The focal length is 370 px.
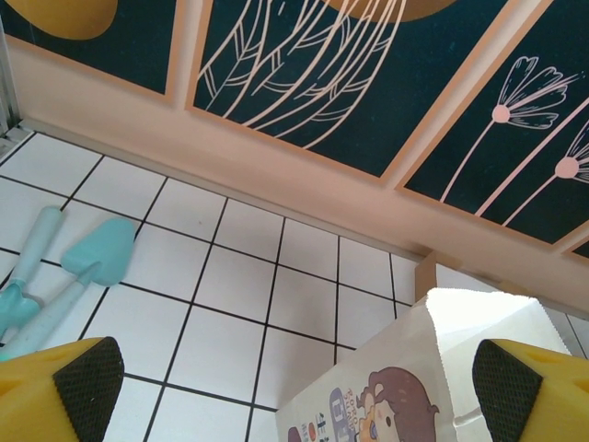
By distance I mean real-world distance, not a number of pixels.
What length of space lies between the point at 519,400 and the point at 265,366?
1.301 ft

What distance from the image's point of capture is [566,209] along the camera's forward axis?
58.9 cm

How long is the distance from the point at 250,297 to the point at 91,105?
0.376 m

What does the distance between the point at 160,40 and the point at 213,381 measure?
0.427 m

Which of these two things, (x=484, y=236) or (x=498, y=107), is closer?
(x=498, y=107)

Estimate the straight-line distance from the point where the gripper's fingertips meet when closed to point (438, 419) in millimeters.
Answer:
135

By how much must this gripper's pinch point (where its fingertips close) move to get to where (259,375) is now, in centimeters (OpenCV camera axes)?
(-4.1, 14.7, 33.8)

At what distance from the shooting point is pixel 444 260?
633mm

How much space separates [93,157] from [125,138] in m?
0.059

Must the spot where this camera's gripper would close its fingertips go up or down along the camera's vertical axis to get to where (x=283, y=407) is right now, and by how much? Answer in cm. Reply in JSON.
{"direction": "down", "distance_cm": 16.9}

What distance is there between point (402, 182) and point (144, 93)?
414 mm

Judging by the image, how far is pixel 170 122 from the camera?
1.812ft

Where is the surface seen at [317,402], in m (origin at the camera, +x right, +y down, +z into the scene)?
(0.022, 0.160, 0.322)

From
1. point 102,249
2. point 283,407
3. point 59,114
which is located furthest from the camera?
point 59,114

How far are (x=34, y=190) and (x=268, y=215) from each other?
32.9 cm

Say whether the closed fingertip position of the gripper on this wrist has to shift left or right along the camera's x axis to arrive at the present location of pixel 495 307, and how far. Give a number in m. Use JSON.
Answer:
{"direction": "right", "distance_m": 0.145}

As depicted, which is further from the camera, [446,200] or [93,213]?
[446,200]

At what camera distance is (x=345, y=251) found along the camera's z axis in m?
0.612

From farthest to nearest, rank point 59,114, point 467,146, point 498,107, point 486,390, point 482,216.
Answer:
point 482,216 → point 59,114 → point 467,146 → point 498,107 → point 486,390

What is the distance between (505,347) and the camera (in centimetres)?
8.3

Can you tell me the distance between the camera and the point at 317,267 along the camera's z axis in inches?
22.36

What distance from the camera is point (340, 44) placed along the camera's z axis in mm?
447

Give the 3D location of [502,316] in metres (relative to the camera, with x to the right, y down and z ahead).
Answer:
(0.156, 0.069, 0.269)

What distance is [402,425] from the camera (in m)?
0.209

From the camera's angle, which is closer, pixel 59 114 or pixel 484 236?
pixel 59 114

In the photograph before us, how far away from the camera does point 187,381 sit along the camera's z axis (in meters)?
0.398

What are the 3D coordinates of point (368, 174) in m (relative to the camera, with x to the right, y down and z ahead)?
(0.121, -0.078, 0.582)
